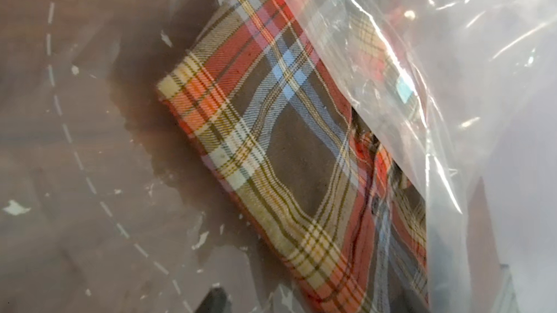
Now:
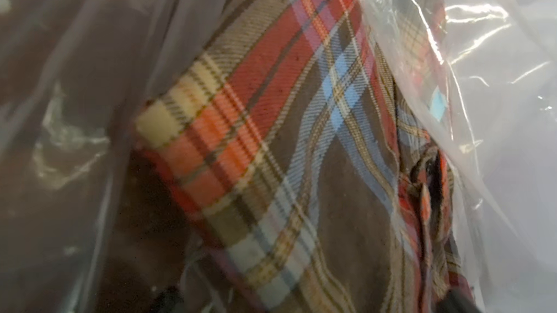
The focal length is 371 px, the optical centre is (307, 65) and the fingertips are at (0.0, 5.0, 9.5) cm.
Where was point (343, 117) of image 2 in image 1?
[294, 91]
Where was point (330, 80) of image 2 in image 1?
[279, 67]
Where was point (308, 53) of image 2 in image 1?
[257, 51]
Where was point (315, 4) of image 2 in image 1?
[263, 20]
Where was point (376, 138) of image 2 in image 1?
[326, 105]
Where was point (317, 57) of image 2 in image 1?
[266, 53]
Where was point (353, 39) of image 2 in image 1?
[298, 40]
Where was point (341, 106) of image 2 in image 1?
[292, 84]
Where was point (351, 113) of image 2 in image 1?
[301, 88]
